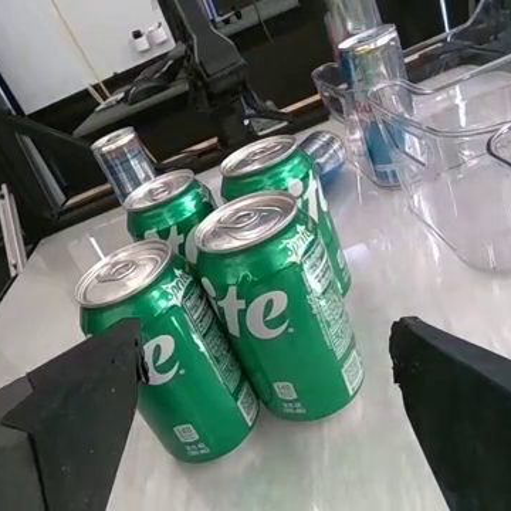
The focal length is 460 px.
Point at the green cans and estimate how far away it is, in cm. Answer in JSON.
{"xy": [260, 284], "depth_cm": 21.0}
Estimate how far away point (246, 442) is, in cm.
27.3
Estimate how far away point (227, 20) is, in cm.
122.0
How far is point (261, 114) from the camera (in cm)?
74.3
